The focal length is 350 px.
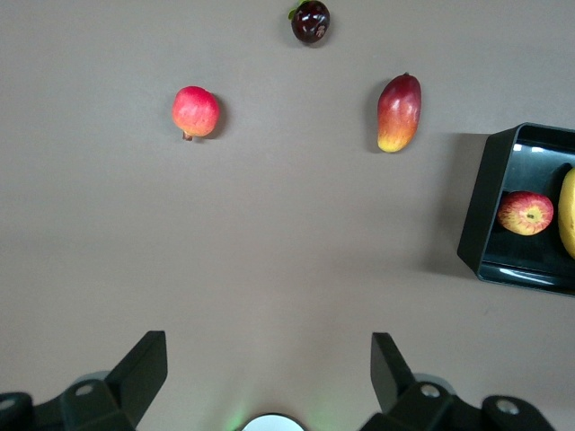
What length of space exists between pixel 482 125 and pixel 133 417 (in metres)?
0.645

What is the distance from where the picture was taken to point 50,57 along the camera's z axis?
61.3 cm

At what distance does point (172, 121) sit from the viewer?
620mm

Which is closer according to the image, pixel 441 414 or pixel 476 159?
pixel 441 414

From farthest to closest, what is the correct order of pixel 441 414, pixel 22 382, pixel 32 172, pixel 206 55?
pixel 22 382 → pixel 32 172 → pixel 206 55 → pixel 441 414

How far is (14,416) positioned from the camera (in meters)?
0.093

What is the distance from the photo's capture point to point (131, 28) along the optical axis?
1.953ft

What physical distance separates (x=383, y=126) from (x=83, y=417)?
0.549 meters

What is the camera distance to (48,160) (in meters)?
0.646

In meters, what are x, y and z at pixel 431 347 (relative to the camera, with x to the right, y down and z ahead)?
(0.272, 0.248, 0.666)

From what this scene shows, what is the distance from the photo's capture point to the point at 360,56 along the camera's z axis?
0.580 metres

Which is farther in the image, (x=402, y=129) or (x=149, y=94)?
(x=149, y=94)

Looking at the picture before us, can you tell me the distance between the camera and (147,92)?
2.011 feet

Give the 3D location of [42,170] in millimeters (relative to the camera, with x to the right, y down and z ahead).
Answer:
(-467, -93, 651)

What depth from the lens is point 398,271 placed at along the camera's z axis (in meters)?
0.644

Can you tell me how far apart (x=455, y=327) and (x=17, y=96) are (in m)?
0.917

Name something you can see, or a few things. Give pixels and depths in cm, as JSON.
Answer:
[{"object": "box", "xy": [485, 206], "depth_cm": 54.5}]

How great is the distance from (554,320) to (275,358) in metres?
0.532
